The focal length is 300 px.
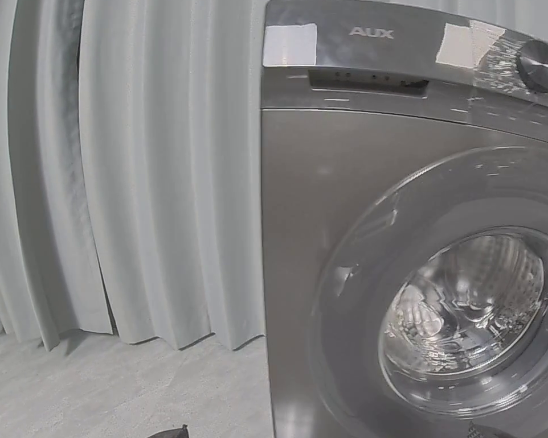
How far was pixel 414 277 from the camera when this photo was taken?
0.33m

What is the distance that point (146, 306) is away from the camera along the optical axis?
104.7 cm

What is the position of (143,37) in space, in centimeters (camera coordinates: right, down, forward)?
(-38.7, -53.9, 80.2)

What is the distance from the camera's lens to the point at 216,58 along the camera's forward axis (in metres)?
0.80

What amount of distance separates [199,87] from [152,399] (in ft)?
3.01

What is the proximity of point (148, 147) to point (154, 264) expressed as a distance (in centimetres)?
36.9

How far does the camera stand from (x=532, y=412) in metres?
0.28

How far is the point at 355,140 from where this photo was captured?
29.8cm

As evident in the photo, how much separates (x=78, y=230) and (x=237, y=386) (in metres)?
0.75

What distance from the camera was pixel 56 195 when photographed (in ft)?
3.04

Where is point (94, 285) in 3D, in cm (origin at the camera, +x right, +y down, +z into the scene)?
(-66.5, 21.5, 100.8)

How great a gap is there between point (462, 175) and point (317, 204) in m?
0.15

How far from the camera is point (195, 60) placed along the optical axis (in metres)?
0.84

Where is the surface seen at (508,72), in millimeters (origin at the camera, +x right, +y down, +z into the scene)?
(233, -168, 243)

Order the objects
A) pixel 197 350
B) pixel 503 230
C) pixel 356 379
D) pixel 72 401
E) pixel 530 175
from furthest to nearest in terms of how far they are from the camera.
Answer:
pixel 197 350 > pixel 72 401 > pixel 356 379 > pixel 503 230 > pixel 530 175

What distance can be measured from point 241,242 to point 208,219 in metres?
0.12

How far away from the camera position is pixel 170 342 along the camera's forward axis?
39.91 inches

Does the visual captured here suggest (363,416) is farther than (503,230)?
Yes

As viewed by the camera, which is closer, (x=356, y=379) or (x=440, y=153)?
(x=440, y=153)

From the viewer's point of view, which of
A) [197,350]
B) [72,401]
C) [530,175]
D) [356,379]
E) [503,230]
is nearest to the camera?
[530,175]

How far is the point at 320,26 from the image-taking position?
0.913 ft

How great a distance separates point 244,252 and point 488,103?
2.645 ft

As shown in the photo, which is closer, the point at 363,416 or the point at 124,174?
the point at 363,416
